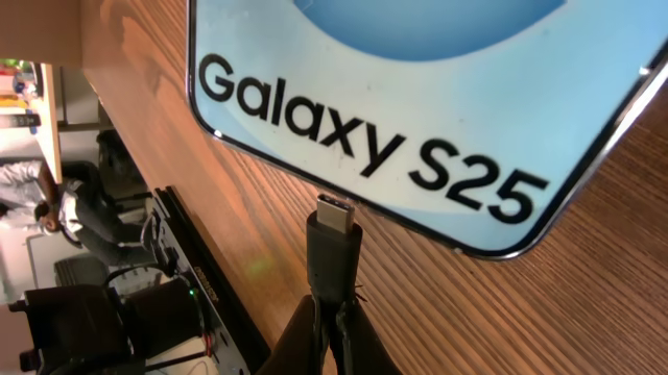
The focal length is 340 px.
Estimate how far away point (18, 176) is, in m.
1.997
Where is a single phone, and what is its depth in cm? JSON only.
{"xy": [418, 95], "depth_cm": 5.0}
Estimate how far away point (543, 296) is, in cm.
14.4
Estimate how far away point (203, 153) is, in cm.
34.1
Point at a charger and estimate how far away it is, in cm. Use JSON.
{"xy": [334, 245], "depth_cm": 8.3}
